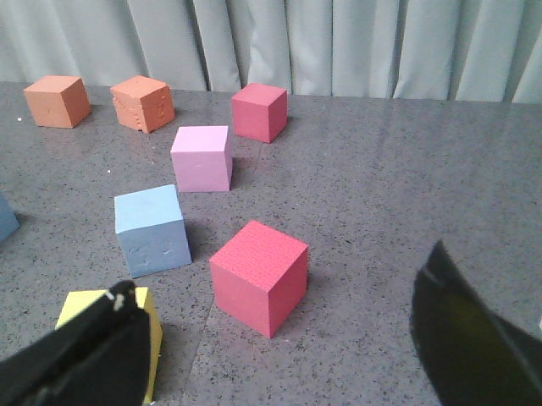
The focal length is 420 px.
**Question:** Swinging the camera right or left would put the yellow cube at (78, 300) farther from the centre of view. Which is it?
1. right
2. left
**Answer:** 1. right

**Question:** In pixel coordinates, is x of the red cube at (260, 268) minus x of the yellow cube at (78, 300) negative or positive?
1. positive
2. negative
**Answer:** 1. positive

